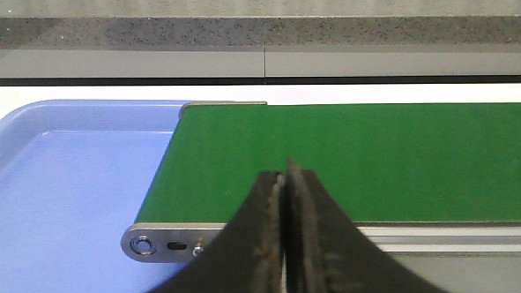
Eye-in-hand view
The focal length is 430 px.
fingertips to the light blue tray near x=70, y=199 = 0.33 meters
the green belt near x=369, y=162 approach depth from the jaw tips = 0.18 meters
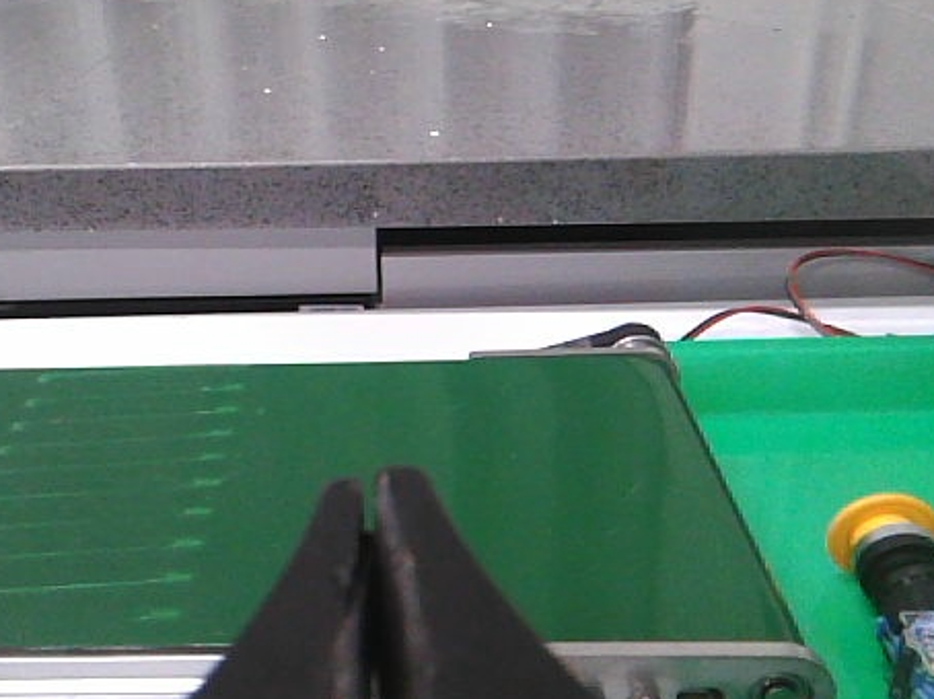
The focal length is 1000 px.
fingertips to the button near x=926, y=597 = 0.24 meters
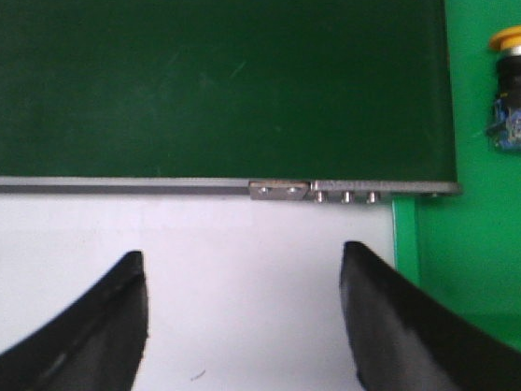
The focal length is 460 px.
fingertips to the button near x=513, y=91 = 0.24 meters
